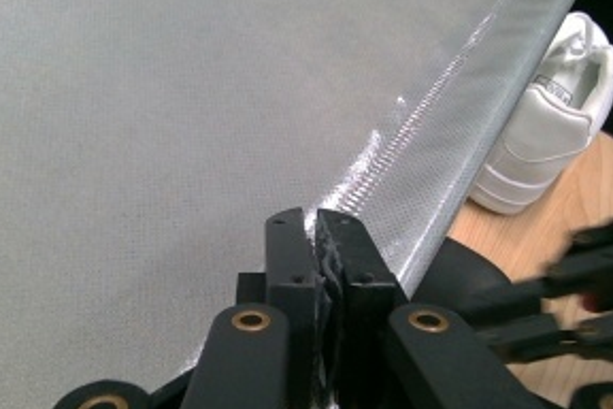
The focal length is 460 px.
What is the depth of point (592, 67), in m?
0.388
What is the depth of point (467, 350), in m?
0.065
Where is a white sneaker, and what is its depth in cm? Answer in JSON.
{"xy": [562, 107], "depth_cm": 31.3}
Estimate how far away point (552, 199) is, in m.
0.416
